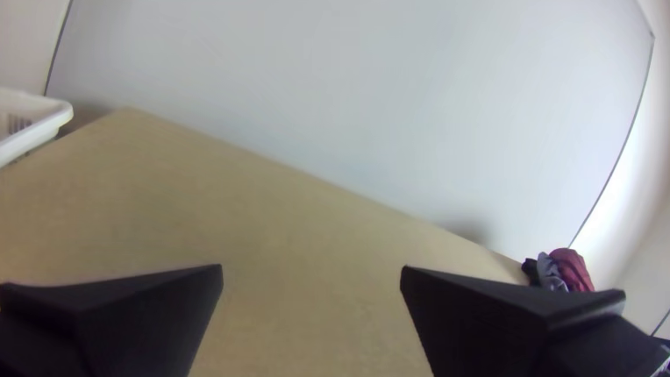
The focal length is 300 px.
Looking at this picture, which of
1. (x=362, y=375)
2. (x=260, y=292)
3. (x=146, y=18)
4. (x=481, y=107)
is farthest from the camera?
(x=481, y=107)

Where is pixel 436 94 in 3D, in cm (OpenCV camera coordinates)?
(23.9, -22.0, 65.8)

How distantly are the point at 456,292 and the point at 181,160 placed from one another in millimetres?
359

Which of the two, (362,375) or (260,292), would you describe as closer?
(362,375)

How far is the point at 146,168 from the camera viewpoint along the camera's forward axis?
0.960 ft

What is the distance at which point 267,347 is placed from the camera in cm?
19.0

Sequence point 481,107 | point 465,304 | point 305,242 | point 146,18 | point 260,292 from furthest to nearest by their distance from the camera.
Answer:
point 481,107 → point 146,18 → point 305,242 → point 260,292 → point 465,304

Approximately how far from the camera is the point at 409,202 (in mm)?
785

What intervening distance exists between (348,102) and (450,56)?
0.266m

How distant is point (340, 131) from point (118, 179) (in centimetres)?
49.7

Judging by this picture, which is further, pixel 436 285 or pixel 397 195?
pixel 397 195

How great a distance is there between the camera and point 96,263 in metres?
0.165

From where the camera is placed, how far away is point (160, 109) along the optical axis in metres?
0.595

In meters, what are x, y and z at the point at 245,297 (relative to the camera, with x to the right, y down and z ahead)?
(-0.070, 0.086, 0.220)

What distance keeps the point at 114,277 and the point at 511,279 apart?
26.62 inches

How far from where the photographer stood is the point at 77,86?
52.4cm

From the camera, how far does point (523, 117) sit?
2.309ft

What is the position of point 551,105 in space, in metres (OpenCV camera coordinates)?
(0.635, -0.243, 0.694)

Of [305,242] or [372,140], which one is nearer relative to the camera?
[305,242]

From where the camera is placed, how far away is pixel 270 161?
47.3 cm

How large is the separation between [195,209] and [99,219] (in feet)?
0.334

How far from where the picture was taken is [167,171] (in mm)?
310

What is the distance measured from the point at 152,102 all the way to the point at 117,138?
337mm
